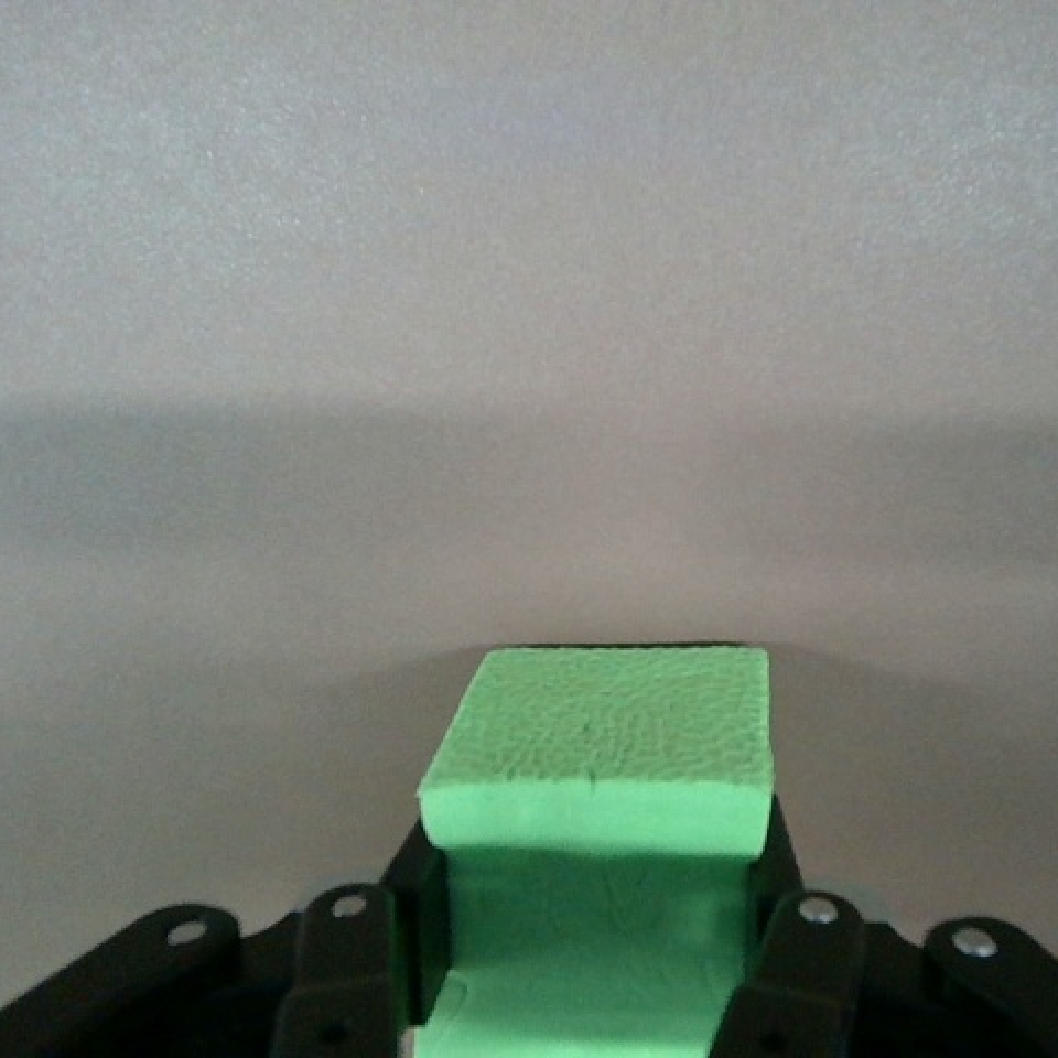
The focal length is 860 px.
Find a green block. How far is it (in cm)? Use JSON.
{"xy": [600, 781], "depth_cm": 13.0}
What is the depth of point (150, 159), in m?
0.16
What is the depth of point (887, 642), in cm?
18.7
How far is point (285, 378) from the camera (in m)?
0.17
